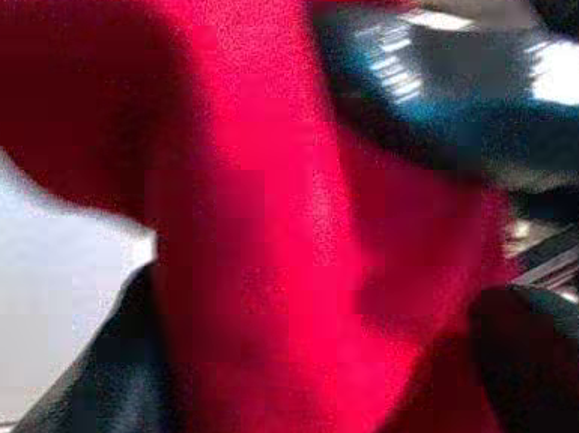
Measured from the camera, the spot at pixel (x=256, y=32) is 7.1 cm away.
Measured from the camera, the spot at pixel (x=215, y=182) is 6.6 cm away.
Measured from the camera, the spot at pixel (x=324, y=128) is 7.9 cm away.
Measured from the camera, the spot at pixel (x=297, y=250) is 6.8 cm away.
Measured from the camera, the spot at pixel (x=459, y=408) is 9.4 cm away.
